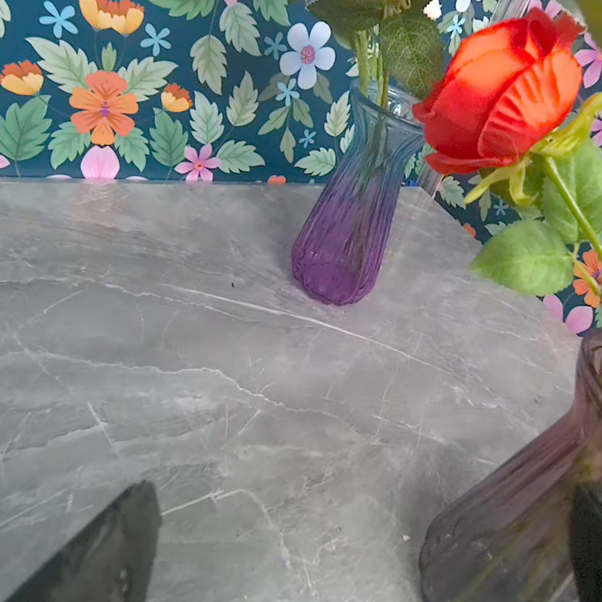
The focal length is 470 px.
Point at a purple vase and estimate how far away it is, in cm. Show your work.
Location: (346, 231)
Endpoints: (326, 184), (395, 207)
Apparent size = sqrt((395 - 326)^2 + (207 - 184)^2) = 73 px
Real size: about 7.7 cm
Depth = focal length * real size / apparent size = 470 * 7.7 / 73 = 49.6 cm
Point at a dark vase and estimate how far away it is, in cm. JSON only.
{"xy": [522, 583], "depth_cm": 26.9}
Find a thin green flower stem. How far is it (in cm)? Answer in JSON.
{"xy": [550, 164], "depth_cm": 21.3}
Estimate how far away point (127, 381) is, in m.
0.37
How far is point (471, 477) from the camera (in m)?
0.43
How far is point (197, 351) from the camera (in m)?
0.42
